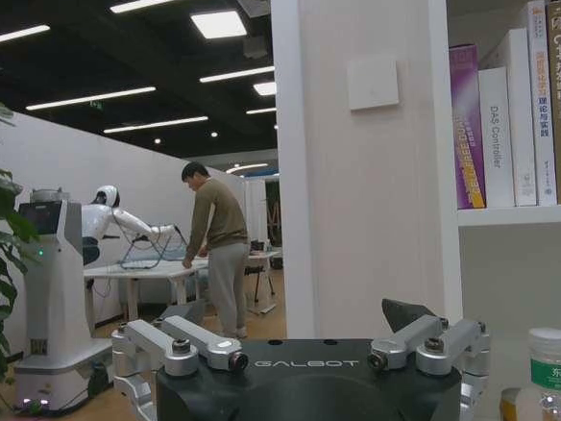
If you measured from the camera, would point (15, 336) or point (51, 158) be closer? point (15, 336)
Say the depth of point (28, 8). 4.37 m
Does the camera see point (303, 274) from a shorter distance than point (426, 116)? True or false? false
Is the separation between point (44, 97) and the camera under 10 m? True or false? true
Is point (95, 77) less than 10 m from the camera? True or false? true
